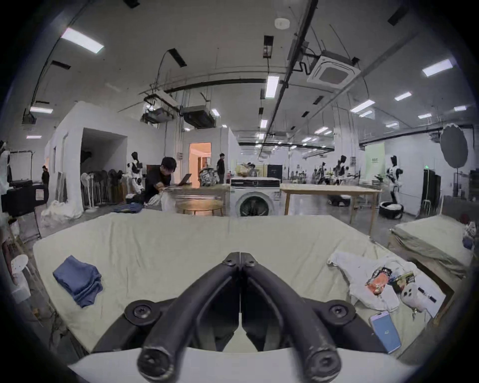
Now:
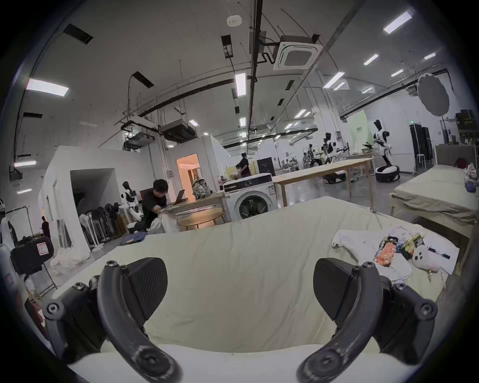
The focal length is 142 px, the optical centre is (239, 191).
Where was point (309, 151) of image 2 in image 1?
[321, 169]
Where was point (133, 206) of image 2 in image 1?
[136, 177]
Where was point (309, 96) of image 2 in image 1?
[334, 116]
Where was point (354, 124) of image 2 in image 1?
[371, 154]
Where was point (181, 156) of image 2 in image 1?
[195, 142]
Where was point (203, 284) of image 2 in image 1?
[190, 270]
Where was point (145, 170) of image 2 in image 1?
[157, 146]
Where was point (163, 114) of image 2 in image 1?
[188, 96]
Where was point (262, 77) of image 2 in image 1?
[294, 85]
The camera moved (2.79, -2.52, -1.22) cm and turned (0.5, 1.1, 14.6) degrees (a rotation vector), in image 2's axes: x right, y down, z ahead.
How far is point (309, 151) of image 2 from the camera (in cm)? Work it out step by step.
In image 1: (321, 169)
Lens distortion: too large to triangulate
Estimated depth ≈ 612.3 cm
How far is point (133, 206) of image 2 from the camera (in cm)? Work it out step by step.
In image 1: (136, 177)
Lens distortion: too large to triangulate
Estimated depth ≈ 329.0 cm
